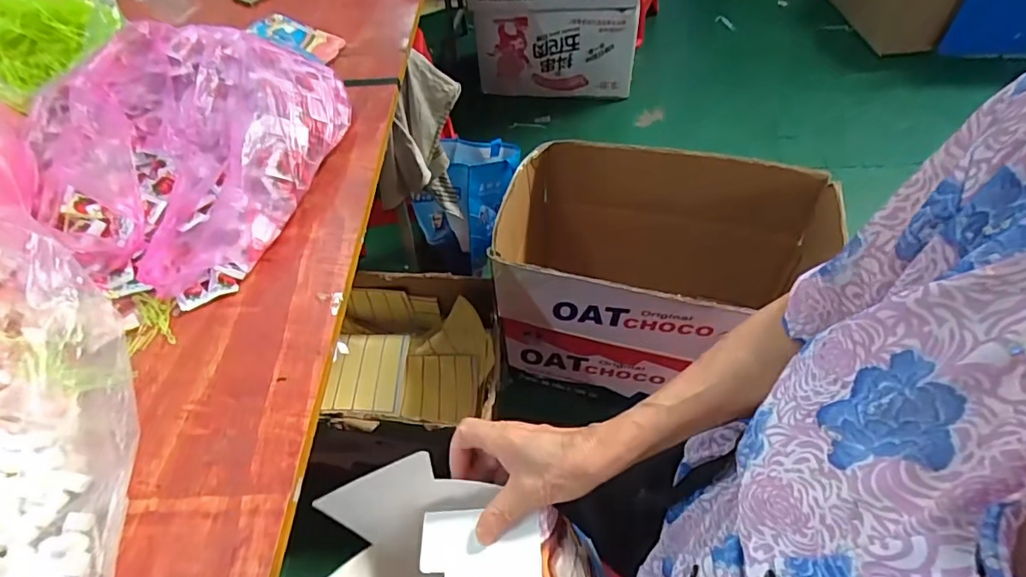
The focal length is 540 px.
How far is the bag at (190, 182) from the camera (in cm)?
59.6
